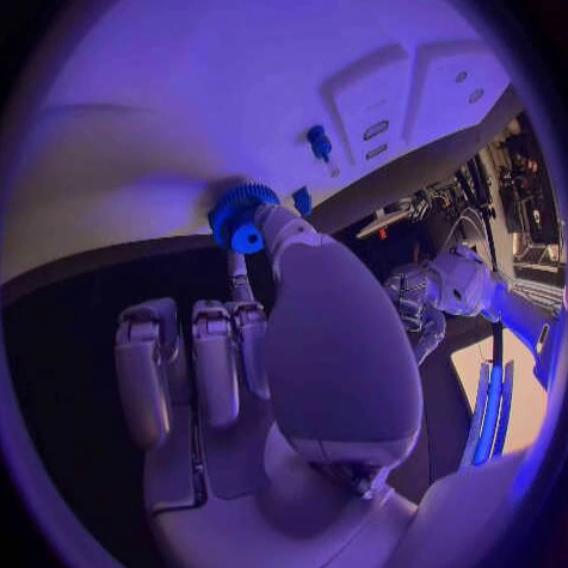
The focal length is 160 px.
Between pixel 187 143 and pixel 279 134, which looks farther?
pixel 279 134

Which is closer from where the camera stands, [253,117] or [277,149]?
[253,117]

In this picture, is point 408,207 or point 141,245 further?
point 408,207

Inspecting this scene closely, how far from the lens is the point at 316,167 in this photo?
0.139 meters

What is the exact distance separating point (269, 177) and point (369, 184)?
19.8cm

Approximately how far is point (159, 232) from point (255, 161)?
9.6 cm

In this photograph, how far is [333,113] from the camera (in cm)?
7.9

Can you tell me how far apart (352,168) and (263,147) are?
0.122 m

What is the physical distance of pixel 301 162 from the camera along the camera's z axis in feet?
0.403

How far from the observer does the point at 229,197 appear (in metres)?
0.109

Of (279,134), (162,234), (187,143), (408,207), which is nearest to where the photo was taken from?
(187,143)

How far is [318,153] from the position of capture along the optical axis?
94 millimetres

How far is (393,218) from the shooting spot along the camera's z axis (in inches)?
47.35

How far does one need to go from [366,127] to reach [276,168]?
0.252 ft

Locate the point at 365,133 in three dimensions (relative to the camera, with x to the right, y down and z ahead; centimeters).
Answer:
(6.5, -9.5, 9.5)

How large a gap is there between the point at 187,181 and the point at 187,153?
22mm

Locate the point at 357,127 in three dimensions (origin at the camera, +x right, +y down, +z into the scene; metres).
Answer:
(0.053, -0.090, 0.087)

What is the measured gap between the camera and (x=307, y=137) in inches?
3.77

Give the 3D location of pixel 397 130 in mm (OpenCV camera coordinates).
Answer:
(105, -112, 99)

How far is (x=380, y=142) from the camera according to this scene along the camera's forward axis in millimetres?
111

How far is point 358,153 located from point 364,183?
0.386 feet

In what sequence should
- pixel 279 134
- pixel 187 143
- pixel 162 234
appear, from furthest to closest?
pixel 162 234 > pixel 279 134 > pixel 187 143

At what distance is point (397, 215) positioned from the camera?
3.838 ft
